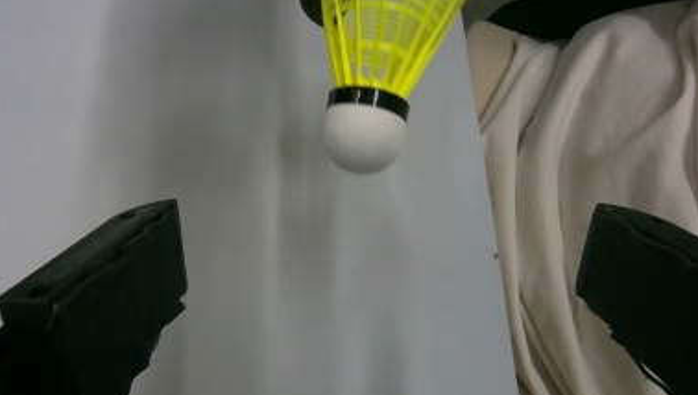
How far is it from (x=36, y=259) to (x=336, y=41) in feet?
0.60

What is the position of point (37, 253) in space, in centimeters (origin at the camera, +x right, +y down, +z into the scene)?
(-15.4, 2.8, 19.4)

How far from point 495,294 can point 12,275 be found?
238 millimetres

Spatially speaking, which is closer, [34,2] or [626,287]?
[626,287]

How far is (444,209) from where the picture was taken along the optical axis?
0.694 feet

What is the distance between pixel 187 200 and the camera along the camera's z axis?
0.21m

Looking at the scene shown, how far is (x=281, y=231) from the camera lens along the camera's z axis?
8.02 inches

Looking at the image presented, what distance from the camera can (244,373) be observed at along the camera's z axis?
0.603 ft

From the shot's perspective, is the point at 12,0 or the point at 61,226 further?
the point at 12,0

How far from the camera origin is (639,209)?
20.8 centimetres

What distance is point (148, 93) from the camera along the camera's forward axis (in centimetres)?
22.2

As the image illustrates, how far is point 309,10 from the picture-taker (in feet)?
0.51

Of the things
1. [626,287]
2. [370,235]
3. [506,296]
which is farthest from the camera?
[506,296]

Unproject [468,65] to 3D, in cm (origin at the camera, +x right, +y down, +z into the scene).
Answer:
(7.0, -7.8, 23.8)

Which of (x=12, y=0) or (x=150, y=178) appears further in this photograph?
(x=12, y=0)

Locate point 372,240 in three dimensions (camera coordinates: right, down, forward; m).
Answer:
(0.012, 0.022, 0.205)

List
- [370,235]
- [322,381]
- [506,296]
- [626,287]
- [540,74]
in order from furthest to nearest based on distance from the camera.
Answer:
[540,74]
[506,296]
[370,235]
[322,381]
[626,287]

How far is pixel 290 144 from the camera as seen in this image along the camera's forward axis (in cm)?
21.8

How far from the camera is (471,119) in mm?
227

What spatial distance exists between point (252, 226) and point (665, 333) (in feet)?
0.56

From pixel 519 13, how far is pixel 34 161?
0.38 m

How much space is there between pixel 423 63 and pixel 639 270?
0.09 m

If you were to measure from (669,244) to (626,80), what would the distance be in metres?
0.21
